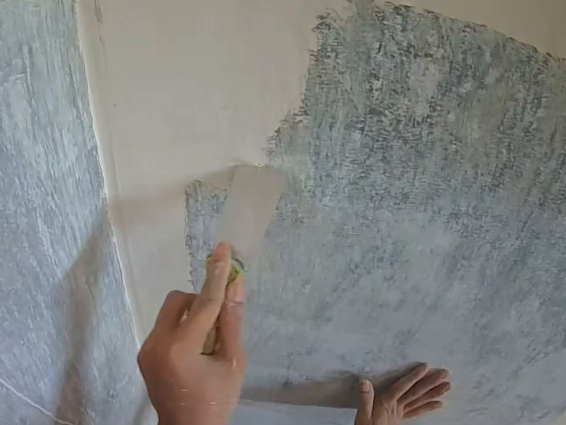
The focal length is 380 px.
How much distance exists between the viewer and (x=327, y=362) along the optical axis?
0.447 meters

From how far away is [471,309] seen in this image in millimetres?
351

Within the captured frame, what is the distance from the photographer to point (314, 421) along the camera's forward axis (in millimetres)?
568

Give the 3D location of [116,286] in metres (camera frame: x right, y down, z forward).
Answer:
(-0.191, 0.083, 0.395)

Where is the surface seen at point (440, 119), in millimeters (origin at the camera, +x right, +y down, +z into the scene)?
(120, -72, 257)

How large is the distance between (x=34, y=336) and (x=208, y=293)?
0.518ft

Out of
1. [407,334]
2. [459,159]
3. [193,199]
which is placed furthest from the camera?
[407,334]

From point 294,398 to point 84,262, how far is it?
380mm

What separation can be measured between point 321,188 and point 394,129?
0.261ft

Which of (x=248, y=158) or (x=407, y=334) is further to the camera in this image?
(x=407, y=334)

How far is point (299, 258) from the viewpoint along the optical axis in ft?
1.169

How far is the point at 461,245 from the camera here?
12.32 inches

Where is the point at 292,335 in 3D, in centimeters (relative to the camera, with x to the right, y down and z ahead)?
(1.5, 14.3, 42.7)

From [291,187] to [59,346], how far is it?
0.259 metres

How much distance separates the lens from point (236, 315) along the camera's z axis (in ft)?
0.876

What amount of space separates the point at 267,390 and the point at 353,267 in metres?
0.290

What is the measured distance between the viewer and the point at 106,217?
0.345m

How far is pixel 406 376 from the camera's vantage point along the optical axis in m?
0.429

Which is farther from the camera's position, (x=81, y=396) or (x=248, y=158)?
(x=81, y=396)

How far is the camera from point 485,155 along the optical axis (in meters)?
0.263

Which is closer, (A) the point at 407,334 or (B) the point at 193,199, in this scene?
(B) the point at 193,199

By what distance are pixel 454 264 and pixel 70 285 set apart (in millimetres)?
360

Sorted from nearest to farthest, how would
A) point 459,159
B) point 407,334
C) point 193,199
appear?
point 459,159 < point 193,199 < point 407,334
